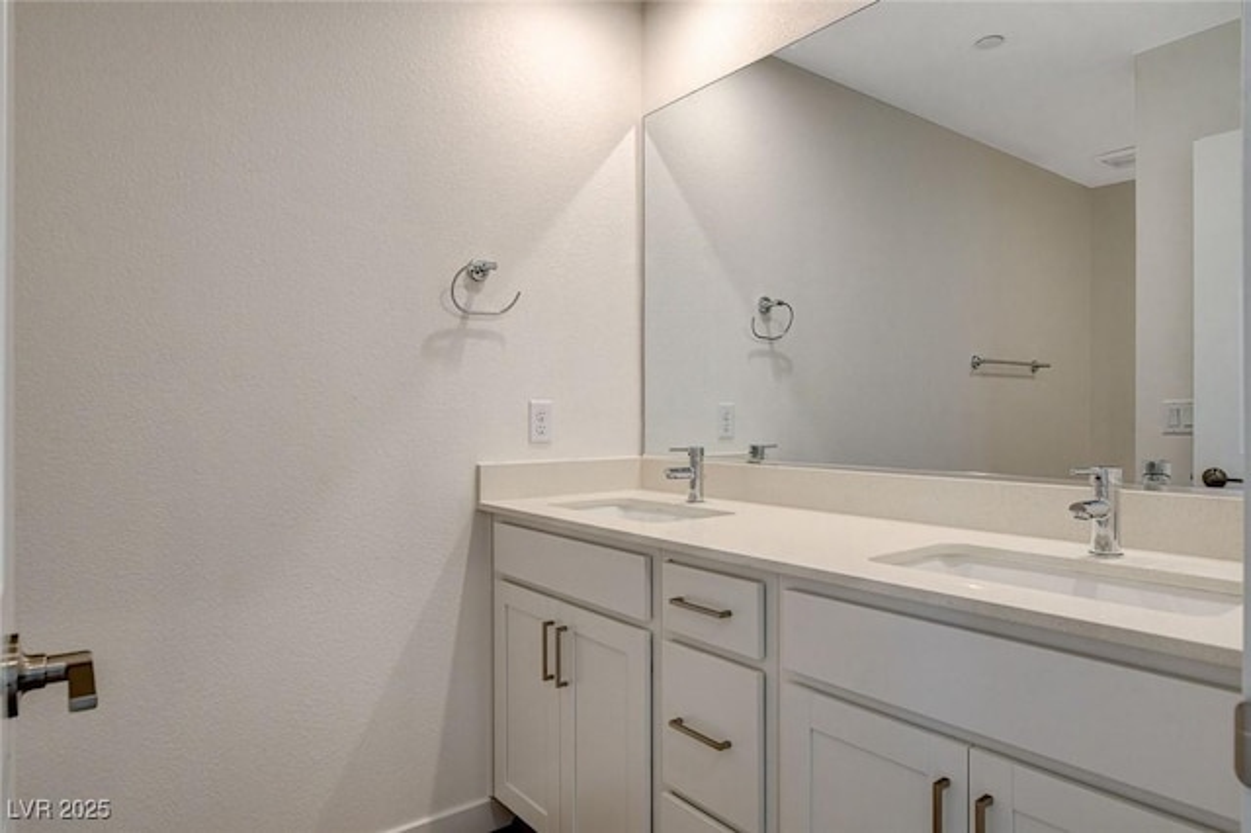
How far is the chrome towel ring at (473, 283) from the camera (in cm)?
193.8
